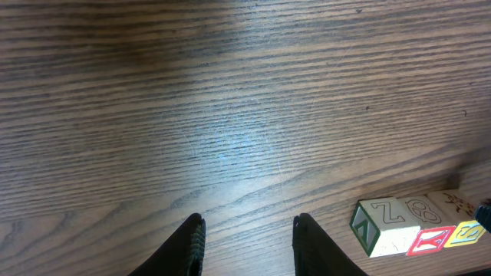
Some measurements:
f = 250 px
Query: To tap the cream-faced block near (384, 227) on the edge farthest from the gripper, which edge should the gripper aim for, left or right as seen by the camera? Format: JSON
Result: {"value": "right"}
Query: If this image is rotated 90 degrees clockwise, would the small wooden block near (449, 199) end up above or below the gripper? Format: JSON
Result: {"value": "below"}
